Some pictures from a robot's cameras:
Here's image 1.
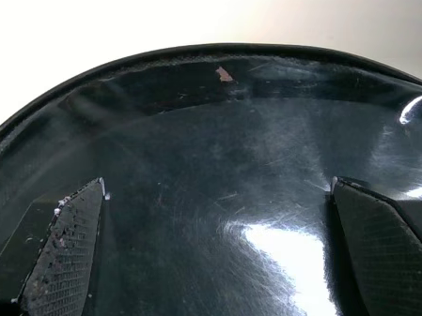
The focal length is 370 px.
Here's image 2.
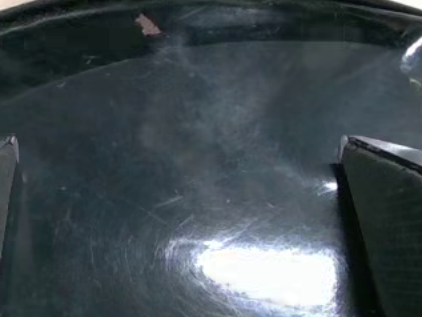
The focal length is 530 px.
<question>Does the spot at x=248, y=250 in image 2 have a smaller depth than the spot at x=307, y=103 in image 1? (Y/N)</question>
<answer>Y</answer>
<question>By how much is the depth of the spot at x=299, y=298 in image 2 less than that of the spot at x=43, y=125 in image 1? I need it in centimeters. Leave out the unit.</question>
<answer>2.3</answer>
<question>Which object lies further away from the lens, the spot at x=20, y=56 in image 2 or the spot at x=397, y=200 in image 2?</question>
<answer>spot at x=20, y=56 in image 2</answer>
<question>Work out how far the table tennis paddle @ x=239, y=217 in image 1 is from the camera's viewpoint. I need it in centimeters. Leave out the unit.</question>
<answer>10.4</answer>
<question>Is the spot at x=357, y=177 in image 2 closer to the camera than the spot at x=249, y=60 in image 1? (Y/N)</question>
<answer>Y</answer>
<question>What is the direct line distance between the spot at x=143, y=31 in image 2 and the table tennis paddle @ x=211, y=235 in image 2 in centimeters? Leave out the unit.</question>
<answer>5.3</answer>
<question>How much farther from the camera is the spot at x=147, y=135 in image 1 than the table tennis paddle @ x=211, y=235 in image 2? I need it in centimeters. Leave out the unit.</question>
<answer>2.1</answer>
